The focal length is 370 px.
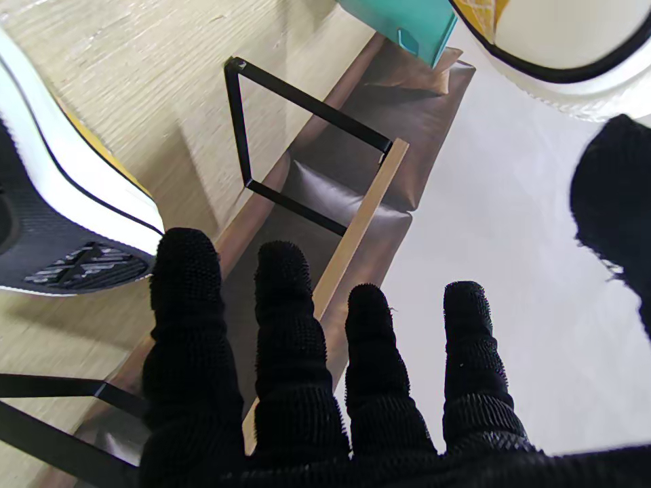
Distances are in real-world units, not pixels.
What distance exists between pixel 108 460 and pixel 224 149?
0.273 metres

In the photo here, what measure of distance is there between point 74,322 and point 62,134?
221 millimetres

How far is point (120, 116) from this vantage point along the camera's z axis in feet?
0.787

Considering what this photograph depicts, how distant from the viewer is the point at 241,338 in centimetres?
46.0

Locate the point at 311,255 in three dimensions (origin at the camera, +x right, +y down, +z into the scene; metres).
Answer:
(-0.017, 0.015, 0.511)

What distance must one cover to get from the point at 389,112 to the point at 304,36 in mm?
247

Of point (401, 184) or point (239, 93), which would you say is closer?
point (239, 93)

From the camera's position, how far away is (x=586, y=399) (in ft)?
1.400

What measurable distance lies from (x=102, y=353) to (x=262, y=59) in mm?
317

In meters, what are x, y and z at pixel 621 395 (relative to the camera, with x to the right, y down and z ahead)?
(0.373, 0.193, 0.428)

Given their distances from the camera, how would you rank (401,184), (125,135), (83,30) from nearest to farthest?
(83,30) → (125,135) → (401,184)

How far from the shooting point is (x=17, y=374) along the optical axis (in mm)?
271

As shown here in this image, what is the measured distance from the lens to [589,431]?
41.0cm

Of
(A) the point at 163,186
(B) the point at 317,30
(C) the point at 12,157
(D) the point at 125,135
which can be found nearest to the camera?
(C) the point at 12,157

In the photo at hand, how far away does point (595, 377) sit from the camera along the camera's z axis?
44.0cm

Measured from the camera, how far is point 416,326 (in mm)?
474

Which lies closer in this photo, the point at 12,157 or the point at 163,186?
the point at 12,157

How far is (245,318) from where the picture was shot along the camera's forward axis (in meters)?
0.469

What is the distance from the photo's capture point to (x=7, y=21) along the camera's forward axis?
0.522ft

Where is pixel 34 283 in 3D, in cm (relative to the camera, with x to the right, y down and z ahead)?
(-12.8, 1.7, 17.8)

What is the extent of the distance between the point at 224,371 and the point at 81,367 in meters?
0.323

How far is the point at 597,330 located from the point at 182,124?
1.804ft
